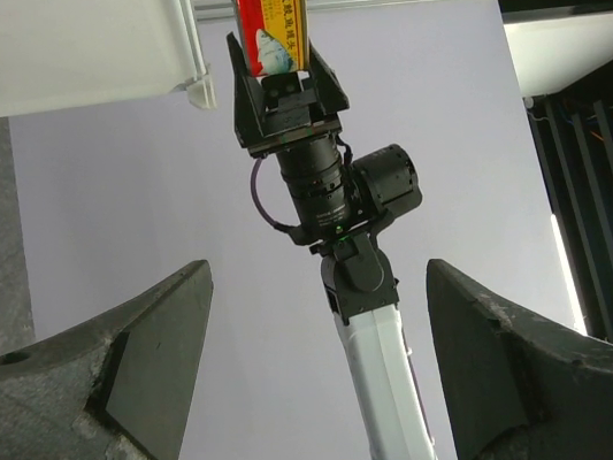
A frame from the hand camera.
What is the distance between the camera and point (66, 6) in inches?
8.7
Need depth of point (392, 51) from the camera. Answer in inches.
33.2
Is point (584, 173) more than 42 inches from where the picture was taken? Return a boolean.
true
What distance separates point (276, 112) from the camera in inches?
13.9
how far apart point (276, 112) and point (392, 51)
Answer in inches.
23.0
depth of point (312, 163)
Answer in inches.
15.6
